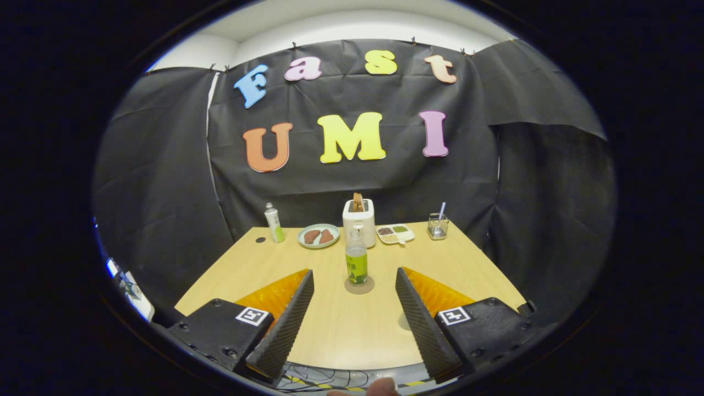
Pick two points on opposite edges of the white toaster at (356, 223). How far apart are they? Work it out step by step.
Real size ≈ 11.4 cm
Opposite edges: (343, 224), (374, 222)
Apparent size = √((374 − 343)² + (224 − 222)²) = 31 px
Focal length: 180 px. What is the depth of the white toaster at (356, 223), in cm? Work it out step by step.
Distance = focal length × real size ÷ apparent size = 180 × 11.4 ÷ 31 = 66.2 cm
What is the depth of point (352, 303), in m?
0.397
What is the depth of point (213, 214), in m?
0.848
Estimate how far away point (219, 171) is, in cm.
84.8
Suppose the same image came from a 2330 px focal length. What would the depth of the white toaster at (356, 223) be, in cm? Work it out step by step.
Distance = focal length × real size ÷ apparent size = 2330 × 11.4 ÷ 31 = 856.8 cm
